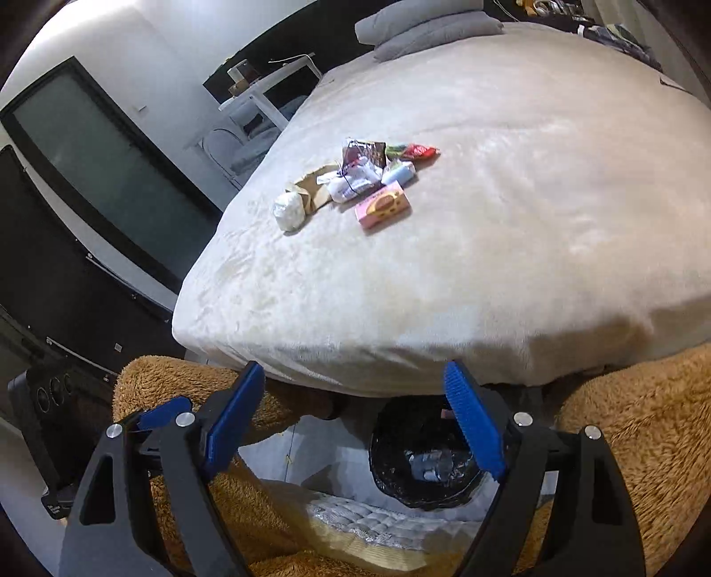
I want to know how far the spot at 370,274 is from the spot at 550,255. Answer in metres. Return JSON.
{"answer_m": 0.18}
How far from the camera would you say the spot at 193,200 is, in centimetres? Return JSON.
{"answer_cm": 155}
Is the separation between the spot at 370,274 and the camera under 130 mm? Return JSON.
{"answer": false}
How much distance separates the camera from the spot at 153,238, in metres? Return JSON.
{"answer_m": 1.29}
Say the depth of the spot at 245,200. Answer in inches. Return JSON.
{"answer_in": 22}
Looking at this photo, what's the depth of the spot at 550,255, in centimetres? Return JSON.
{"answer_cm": 20}
